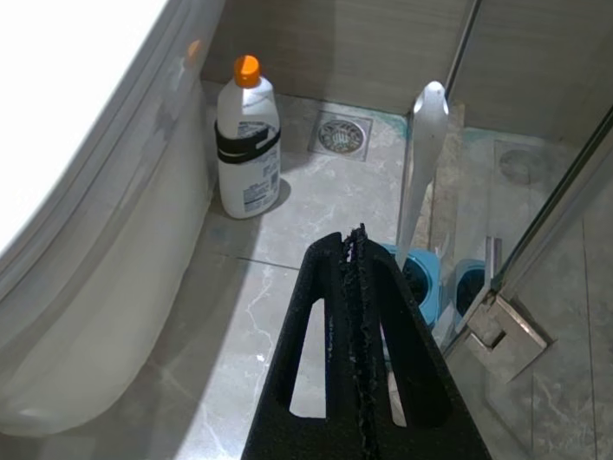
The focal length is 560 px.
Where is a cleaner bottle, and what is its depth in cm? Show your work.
Location: (247, 146)
Endpoints: (215, 137), (280, 137)
Size in pixels = 280 - 215 = 65 px
Actual size ≈ 8.4 cm
Distance = focal length × actual size / size in pixels = 560 × 8.4 / 65 = 72.4 cm
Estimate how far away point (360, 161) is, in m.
0.920
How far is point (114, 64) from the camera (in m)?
0.403
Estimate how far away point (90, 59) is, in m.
0.406
